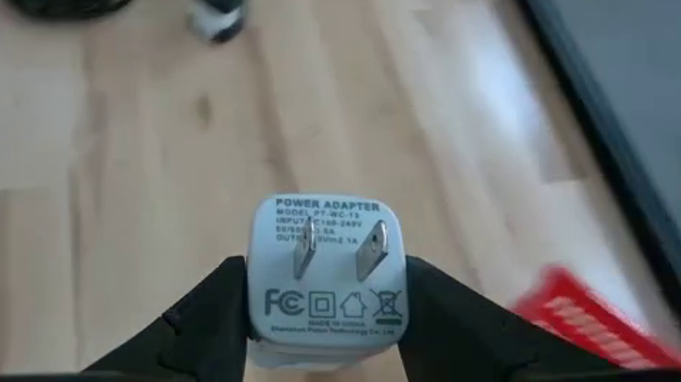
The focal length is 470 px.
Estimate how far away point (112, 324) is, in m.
0.242
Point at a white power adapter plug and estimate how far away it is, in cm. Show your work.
Pixel: (325, 275)
Edge pixels: (248, 281), (407, 281)
Apparent size = 407 - 248 = 159 px
Physical size: about 3.2 cm
Depth = focal length * physical size / apparent size = 470 * 3.2 / 159 = 9.5 cm
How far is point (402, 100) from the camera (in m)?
0.336
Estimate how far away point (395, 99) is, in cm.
33.5
